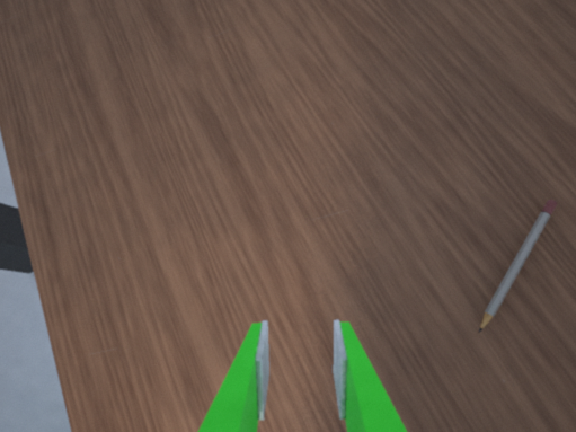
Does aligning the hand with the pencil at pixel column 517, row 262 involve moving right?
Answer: yes
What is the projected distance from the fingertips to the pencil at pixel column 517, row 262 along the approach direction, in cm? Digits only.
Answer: 22.3
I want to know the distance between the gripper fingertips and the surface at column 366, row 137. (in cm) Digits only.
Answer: 34.1
